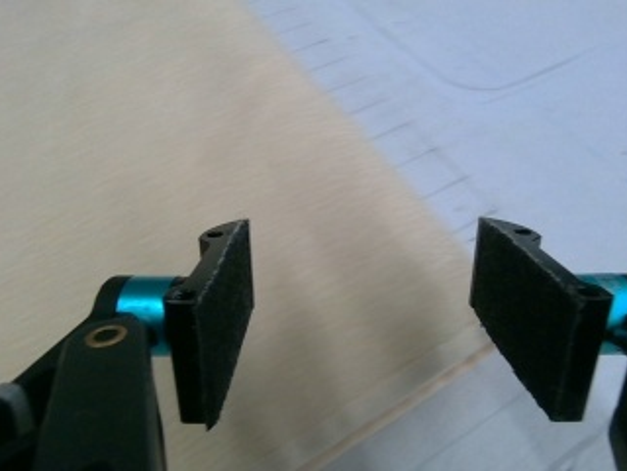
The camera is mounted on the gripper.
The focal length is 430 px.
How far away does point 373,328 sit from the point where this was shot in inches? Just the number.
5.8
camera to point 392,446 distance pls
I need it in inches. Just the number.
5.0
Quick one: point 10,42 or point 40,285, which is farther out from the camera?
point 10,42
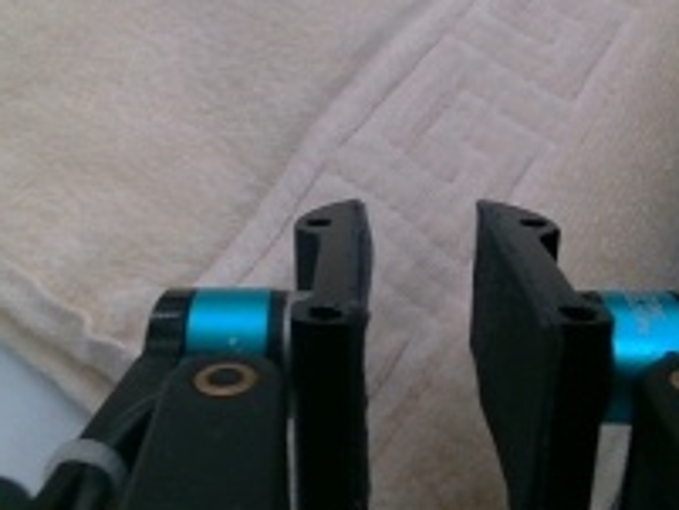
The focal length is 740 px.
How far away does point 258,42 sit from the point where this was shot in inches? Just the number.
6.7
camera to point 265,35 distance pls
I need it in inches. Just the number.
6.7
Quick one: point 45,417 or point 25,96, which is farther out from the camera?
point 25,96
